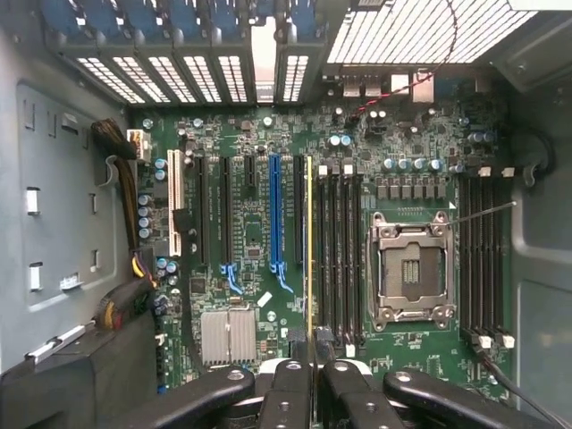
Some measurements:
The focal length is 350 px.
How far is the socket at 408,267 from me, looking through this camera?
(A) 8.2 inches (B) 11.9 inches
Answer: (B) 11.9 inches
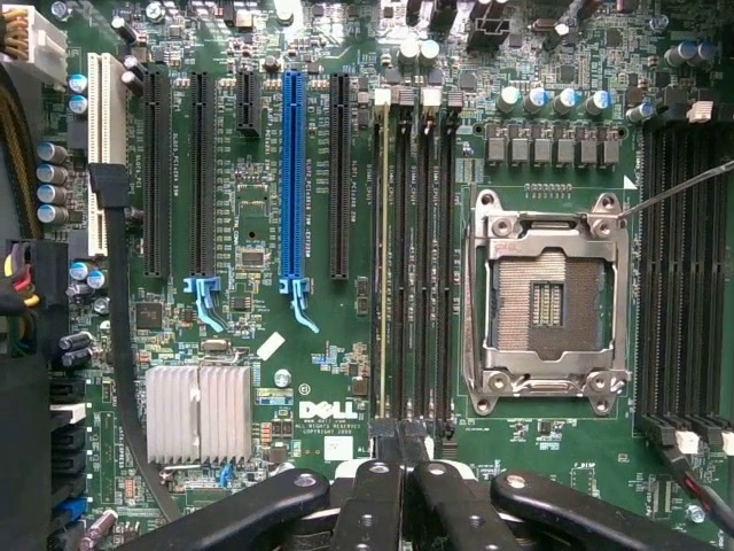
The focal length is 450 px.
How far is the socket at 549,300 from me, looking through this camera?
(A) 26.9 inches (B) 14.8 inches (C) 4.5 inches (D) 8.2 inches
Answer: (D) 8.2 inches
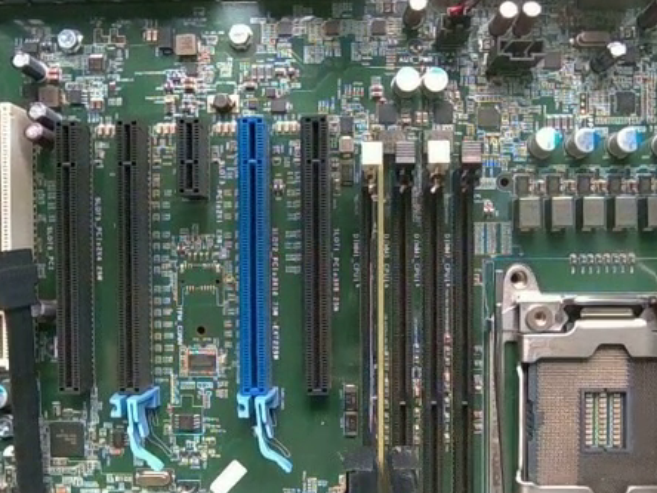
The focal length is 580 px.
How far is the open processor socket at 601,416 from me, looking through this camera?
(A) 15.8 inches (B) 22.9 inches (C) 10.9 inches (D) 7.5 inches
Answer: (D) 7.5 inches
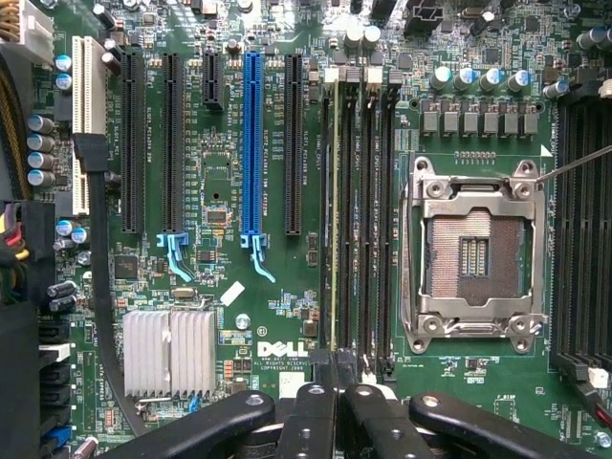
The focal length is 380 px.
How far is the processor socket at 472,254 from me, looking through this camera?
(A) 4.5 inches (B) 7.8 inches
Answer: (B) 7.8 inches
